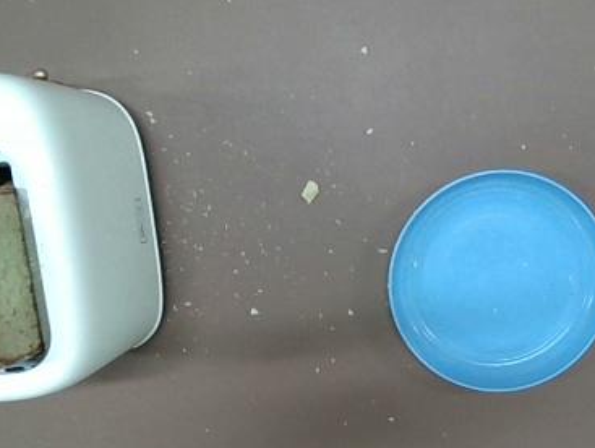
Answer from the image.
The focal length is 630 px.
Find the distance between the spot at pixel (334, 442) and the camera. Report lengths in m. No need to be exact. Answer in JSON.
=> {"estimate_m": 0.59}
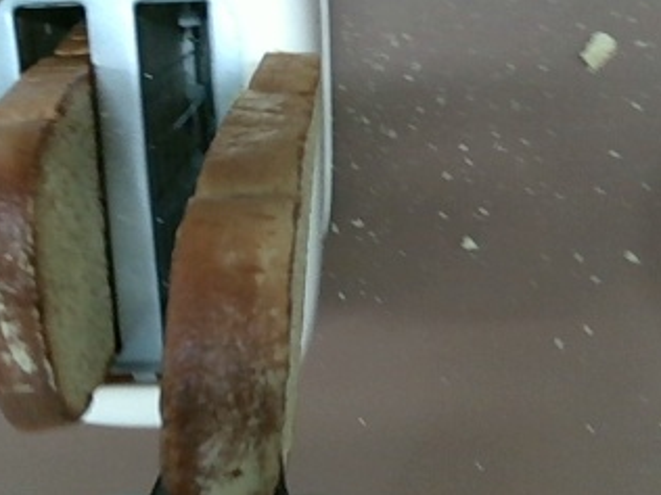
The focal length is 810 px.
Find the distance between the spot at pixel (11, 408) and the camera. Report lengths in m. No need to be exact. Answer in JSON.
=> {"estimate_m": 0.23}
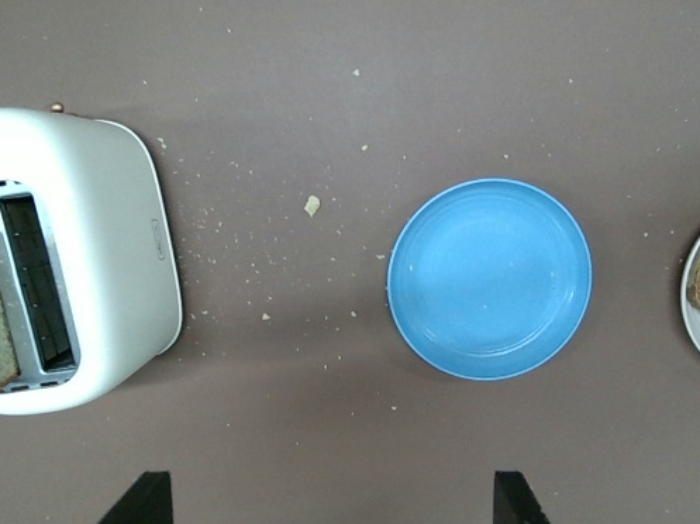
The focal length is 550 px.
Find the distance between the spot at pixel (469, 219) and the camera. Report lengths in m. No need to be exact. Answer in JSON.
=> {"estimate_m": 0.53}
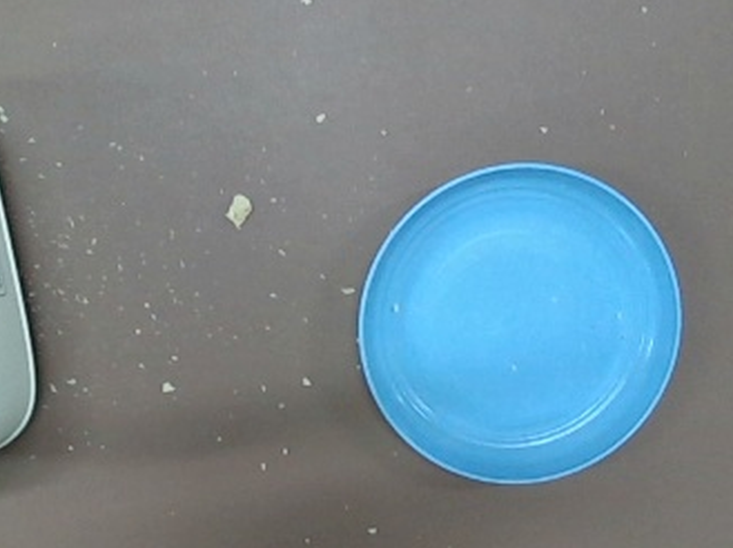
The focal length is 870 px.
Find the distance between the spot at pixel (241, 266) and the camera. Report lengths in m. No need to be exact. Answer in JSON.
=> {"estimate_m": 0.55}
